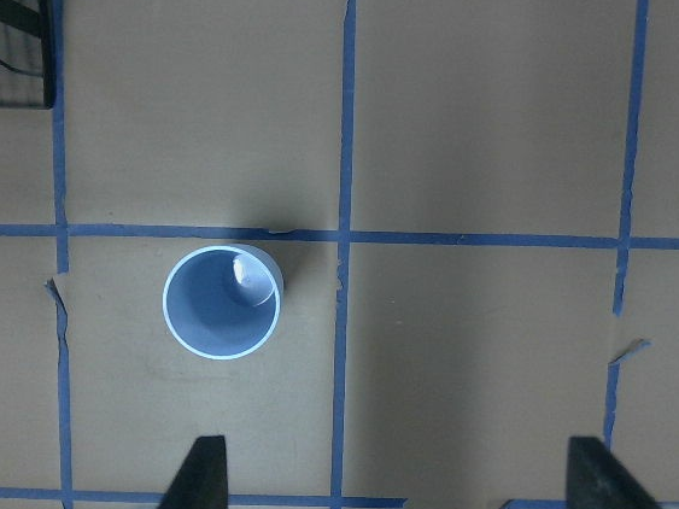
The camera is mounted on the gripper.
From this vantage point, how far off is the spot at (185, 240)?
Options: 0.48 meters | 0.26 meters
0.48 meters

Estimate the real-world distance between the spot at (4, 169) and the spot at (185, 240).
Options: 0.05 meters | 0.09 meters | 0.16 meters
0.16 meters

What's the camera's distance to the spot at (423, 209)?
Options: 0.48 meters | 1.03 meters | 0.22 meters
0.48 meters

